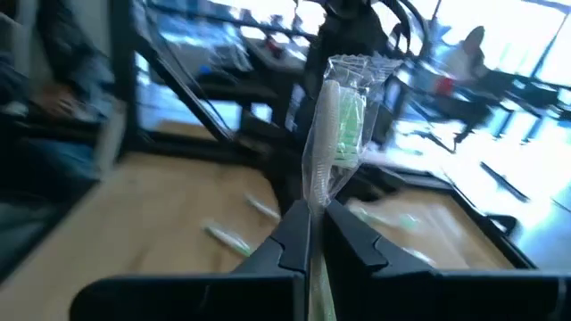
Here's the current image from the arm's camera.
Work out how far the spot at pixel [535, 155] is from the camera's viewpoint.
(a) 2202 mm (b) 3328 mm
(b) 3328 mm
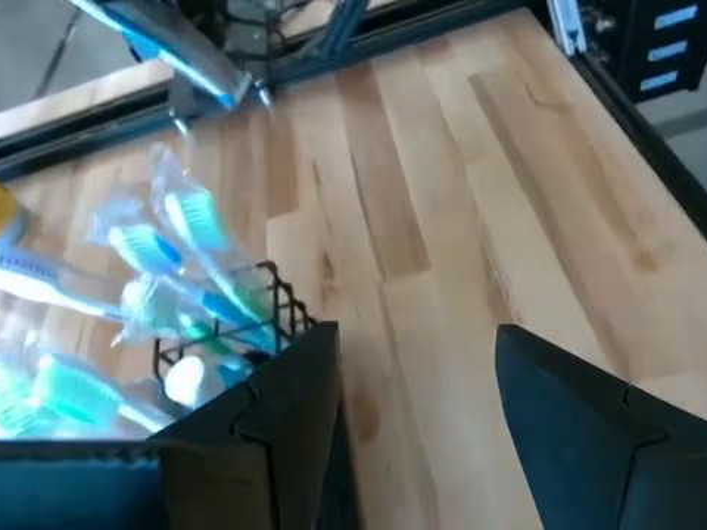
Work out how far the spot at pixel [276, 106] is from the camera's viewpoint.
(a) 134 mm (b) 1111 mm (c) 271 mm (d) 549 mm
(d) 549 mm
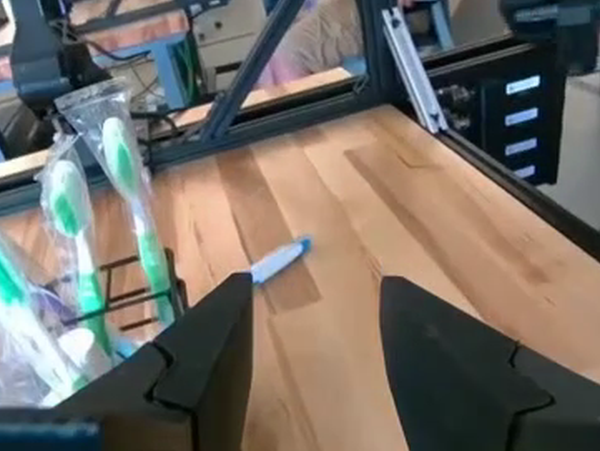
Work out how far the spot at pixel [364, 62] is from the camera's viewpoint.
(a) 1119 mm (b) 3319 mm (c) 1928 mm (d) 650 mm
(d) 650 mm
